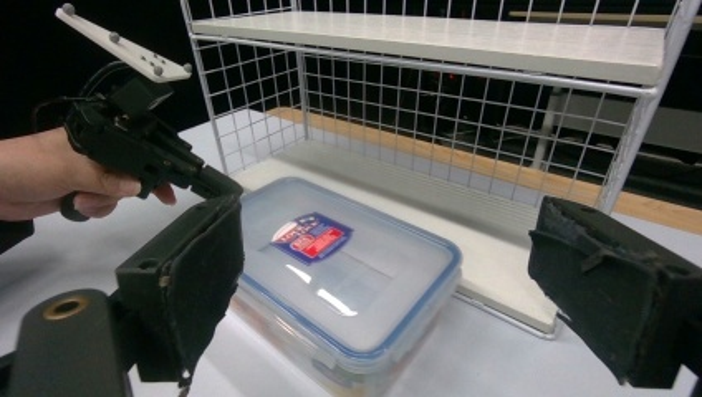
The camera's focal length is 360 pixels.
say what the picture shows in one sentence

a clear plastic container with a lid sits on a white table in front of a white wire rack, with a hand holding a black device on the left and black gripper jaws in the foreground.

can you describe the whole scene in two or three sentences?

a see-through container with a blue-edged lid and a red and blue label is on a white table, right by a white wire rack with pale shelves. on the left a hand holds a black device with a white bar and grey balls on top. two black gripper jaws show at the lower left and right, and the background is mostly dark.

How far from the camera would you say point x=52, y=156 is? Tell me briefly.

In camera coordinates, point x=52, y=156 has a depth of 10.5 inches.

Which sits further from the lens, the box near x=348, y=273 or point x=479, y=278? Use a full sentence.

Of the pair point x=479, y=278 and the box near x=348, y=273, the one farther out is point x=479, y=278.

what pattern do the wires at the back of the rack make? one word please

grid

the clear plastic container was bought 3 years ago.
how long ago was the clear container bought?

3 years ago

